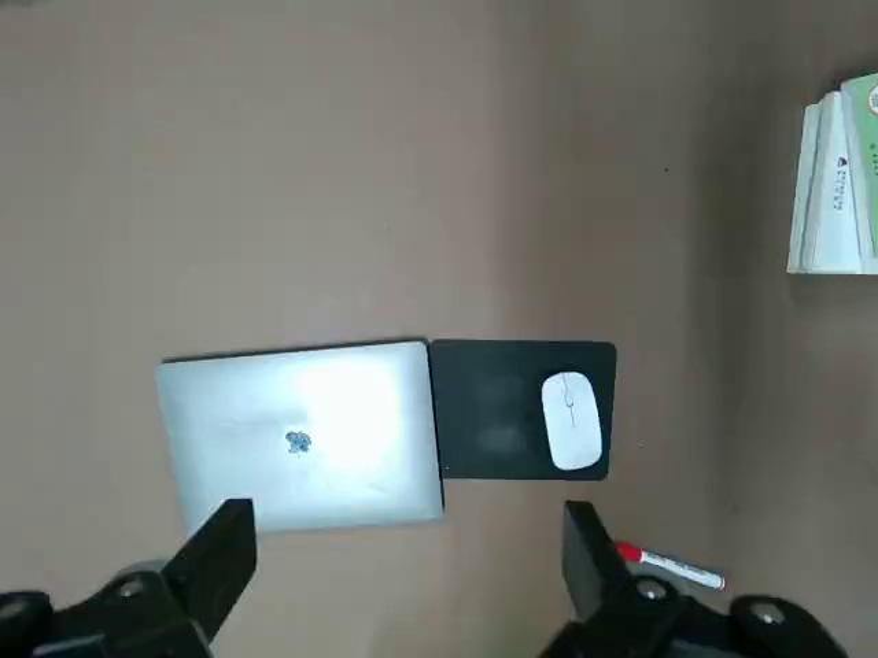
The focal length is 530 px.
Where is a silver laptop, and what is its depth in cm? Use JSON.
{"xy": [321, 435], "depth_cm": 59.9}
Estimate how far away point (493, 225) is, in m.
0.569
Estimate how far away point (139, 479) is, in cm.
62.1
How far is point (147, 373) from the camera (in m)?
0.599
